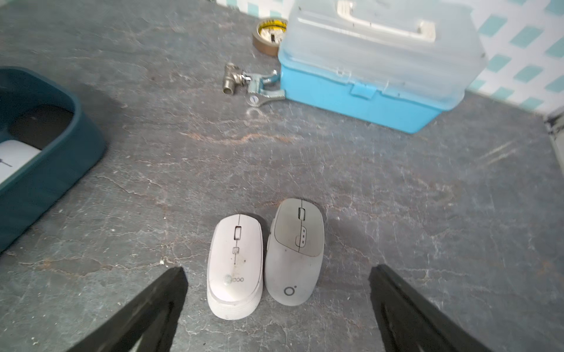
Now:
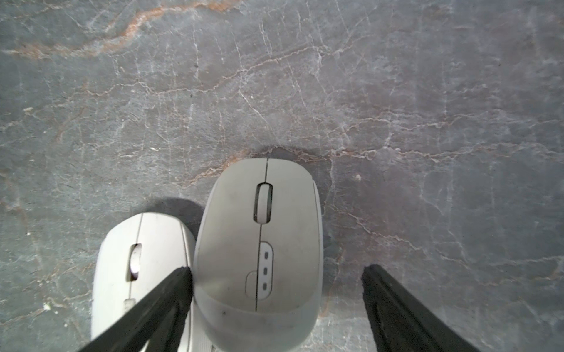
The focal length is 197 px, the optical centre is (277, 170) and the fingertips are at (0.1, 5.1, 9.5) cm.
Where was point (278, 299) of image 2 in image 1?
[307, 249]
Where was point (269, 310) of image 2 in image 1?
[303, 253]
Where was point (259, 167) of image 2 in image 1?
[298, 201]
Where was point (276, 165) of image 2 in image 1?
[305, 202]
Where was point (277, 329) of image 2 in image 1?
[306, 263]
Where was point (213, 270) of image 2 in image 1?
[282, 232]
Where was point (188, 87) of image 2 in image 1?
[265, 166]
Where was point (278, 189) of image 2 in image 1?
[307, 210]
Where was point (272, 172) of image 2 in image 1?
[304, 205]
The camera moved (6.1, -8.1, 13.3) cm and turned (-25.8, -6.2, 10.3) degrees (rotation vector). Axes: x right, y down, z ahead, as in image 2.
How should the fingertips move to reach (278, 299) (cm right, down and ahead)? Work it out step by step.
Same point in image 1: (307, 249)
Lens distortion: small
Corrected for the turn = (307, 249) rotated by (25.8, 6.2, -10.3) degrees = (332, 149)
Disparity in y = 149 − 299 = -150 px
Pixels from centre = 149 − 170 = -21 px
Depth = (focal length × move down − pixels from centre × move ahead) ÷ disparity = (197 × (-8.1) − (-21) × 13.3) ÷ (-150) = (-1595.7 − (-279.3)) ÷ (-150) = -1316.4 ÷ (-150) = 8.8 cm
Right of the camera ≈ 0.0 cm
Down from the camera ≈ 5.4 cm
From the fingertips = (right, down, depth) − fingertips = (0.0, 5.4, 8.8) − (0.1, 5.1, 9.5) = (-0.1, 0.3, -0.7) cm
Would closing now pinch that exact spot? yes
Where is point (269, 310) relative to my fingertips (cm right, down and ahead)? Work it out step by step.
Same point in image 1: (303, 253)
Lens distortion: small
Corrected for the turn = (303, 253) rotated by (25.8, 6.2, -10.3) degrees = (329, 153)
Disparity in y = 153 − 310 = -157 px
Pixels from centre = 153 − 170 = -17 px
Depth = (focal length × move down − pixels from centre × move ahead) ÷ disparity = (197 × (-8.1) − (-17) × 13.3) ÷ (-157) = (-1595.7 − (-226.1)) ÷ (-157) = -1369.6 ÷ (-157) = 8.7 cm
Right of the camera ≈ -0.4 cm
Down from the camera ≈ 5.8 cm
From the fingertips = (right, down, depth) − fingertips = (-0.4, 5.8, 8.7) − (0.1, 5.1, 9.5) = (-0.5, 0.7, -0.8) cm
Would closing now pinch that exact spot? yes
